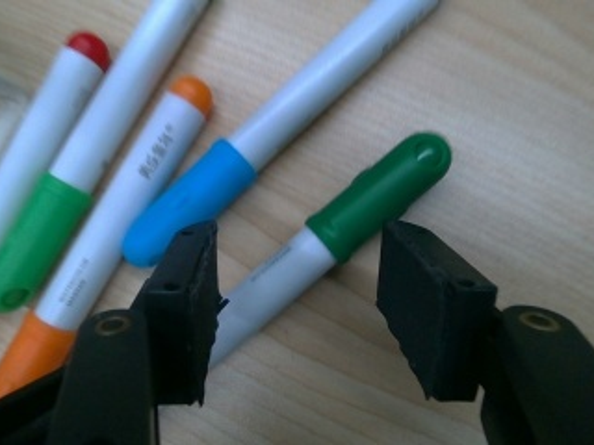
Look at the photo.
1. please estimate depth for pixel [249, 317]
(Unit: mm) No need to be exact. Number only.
115
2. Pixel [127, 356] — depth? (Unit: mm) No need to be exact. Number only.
59
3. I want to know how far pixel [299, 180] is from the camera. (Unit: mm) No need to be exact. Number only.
133
